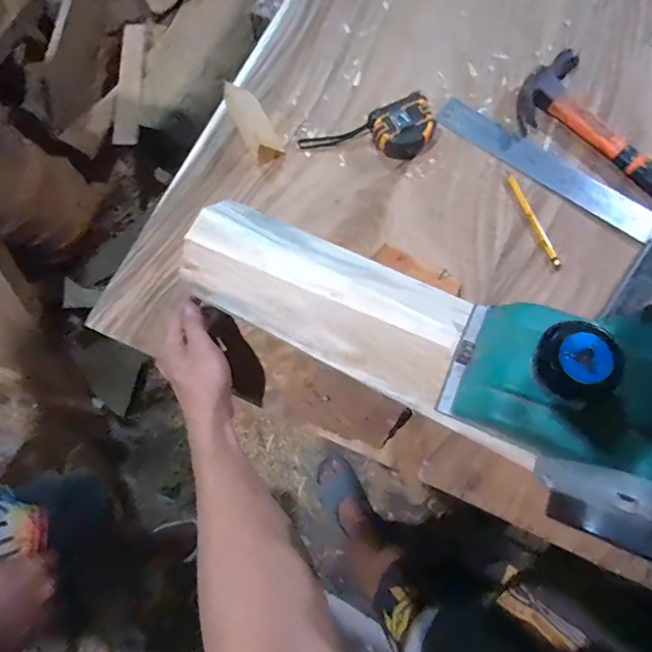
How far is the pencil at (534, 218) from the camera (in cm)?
53.3
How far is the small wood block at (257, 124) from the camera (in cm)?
54.5
